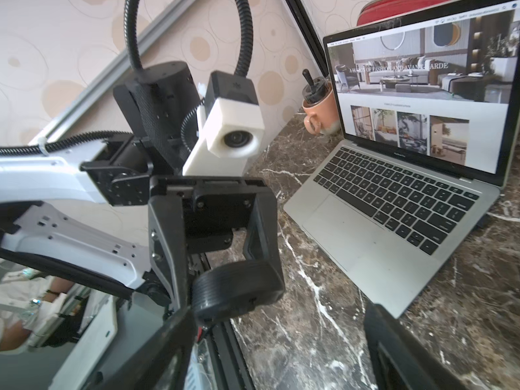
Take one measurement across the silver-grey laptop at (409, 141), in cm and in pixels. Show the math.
True size ≈ 28.7 cm
Opposite edges: (341, 126), (509, 165)
Size in pixels = √((509 − 341)² + (165 − 126)²) = 172 px
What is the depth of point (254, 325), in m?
0.40
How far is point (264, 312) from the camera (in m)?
0.40
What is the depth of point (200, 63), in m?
0.65
